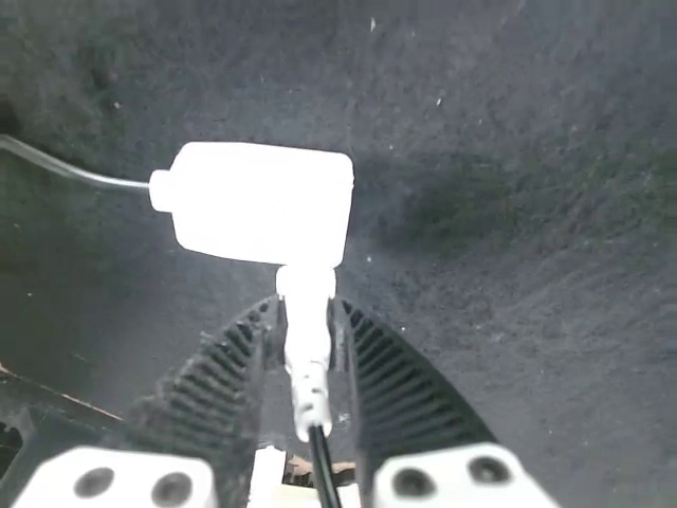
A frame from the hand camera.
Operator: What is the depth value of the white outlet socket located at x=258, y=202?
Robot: Roughly 0.130 m.
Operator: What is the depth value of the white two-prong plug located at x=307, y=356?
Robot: Roughly 0.121 m.
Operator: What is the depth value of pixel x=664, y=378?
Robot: Roughly 0.187 m.
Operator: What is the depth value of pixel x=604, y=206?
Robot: Roughly 0.140 m.
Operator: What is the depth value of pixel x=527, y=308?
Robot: Roughly 0.168 m.
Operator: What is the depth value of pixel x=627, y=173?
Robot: Roughly 0.133 m.
